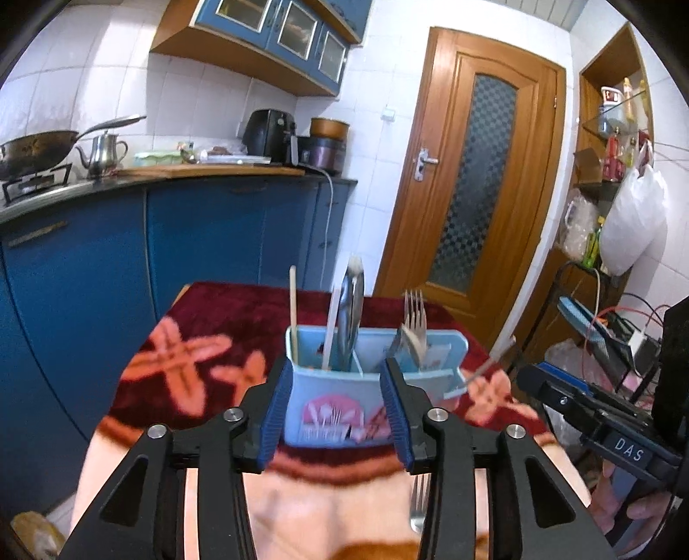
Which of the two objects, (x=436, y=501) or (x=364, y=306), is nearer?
(x=436, y=501)

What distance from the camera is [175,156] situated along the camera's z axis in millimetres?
781

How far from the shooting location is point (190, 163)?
787 mm

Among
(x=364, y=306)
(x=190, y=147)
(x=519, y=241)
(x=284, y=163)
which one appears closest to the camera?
(x=364, y=306)

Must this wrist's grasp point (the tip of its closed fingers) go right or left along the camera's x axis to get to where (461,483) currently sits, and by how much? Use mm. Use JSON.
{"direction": "right", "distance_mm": 30}

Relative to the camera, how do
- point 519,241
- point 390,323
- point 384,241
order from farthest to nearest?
point 384,241, point 519,241, point 390,323

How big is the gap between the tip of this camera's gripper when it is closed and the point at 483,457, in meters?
0.08

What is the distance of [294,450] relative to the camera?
0.23m

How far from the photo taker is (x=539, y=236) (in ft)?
3.76

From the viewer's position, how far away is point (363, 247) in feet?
5.38

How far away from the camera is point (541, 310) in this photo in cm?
55.8

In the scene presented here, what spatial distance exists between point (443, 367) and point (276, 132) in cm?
115.0

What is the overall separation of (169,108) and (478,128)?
1.48m

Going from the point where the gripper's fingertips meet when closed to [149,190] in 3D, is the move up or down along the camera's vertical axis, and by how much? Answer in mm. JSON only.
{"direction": "up", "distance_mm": 275}

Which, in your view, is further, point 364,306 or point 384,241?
point 384,241

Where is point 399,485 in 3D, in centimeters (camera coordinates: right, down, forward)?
(5.9, 18.4, 20.5)

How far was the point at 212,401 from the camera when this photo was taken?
0.838ft

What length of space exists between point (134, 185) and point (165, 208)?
0.380 ft

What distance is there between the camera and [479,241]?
1301 mm

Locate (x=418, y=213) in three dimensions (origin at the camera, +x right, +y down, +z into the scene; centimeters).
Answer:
(42.8, -43.5, 134.2)

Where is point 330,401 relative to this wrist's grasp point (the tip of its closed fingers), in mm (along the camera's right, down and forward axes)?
(-6, 53, 75)

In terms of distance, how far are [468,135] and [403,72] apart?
1.812ft

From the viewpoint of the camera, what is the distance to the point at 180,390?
25.2cm

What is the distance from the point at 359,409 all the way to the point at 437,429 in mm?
158

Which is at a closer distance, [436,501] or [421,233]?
[436,501]

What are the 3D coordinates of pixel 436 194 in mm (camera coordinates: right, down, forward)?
(515, -529, 1274)

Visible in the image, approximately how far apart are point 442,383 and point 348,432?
3.93 inches
